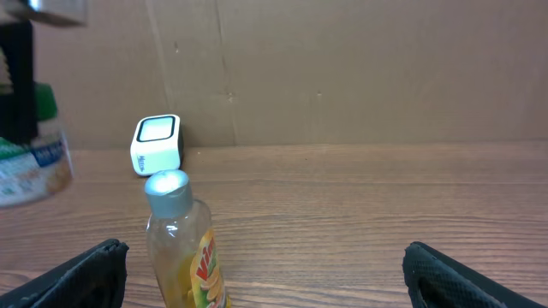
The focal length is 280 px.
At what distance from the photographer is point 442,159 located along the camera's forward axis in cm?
53.1

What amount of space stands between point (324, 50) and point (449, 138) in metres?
0.331

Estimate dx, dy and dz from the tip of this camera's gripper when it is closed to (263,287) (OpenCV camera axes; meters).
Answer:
(-0.009, 0.112, 0.207)

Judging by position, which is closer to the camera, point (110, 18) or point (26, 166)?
point (26, 166)

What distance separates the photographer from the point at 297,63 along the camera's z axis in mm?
565

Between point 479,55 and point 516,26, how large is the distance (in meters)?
0.067

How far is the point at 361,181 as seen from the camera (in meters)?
0.478

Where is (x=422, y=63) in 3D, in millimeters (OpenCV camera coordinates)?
(293, -173, 536)

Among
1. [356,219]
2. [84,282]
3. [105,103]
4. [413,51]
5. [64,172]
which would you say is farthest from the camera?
[105,103]

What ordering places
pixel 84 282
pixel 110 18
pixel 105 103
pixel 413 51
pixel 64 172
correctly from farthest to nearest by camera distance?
pixel 105 103 → pixel 110 18 → pixel 413 51 → pixel 64 172 → pixel 84 282

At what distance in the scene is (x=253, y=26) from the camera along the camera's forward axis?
0.544m

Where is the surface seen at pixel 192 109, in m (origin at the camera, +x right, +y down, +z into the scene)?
(-0.182, -0.100, 0.636)

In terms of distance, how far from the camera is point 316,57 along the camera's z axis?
21.88 inches

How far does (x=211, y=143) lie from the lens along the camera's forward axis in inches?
26.35

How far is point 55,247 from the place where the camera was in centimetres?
38.2

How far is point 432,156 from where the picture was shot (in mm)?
545

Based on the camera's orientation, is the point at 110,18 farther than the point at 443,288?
Yes

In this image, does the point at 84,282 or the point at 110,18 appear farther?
the point at 110,18

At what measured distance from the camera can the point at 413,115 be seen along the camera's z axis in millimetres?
581

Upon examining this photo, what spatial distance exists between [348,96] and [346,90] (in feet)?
0.045

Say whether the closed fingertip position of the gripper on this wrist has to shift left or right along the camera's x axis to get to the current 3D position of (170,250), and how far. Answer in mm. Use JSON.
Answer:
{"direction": "left", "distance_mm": 73}

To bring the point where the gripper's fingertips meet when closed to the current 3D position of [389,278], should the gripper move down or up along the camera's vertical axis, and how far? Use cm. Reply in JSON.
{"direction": "down", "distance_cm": 10.2}

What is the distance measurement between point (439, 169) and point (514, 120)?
0.226 metres

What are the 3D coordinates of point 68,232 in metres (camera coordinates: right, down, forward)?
(-0.304, 0.119, 0.411)

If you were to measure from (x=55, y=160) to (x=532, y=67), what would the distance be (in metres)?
0.742

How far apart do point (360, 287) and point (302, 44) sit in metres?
0.441

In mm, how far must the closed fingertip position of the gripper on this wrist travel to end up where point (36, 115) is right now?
200
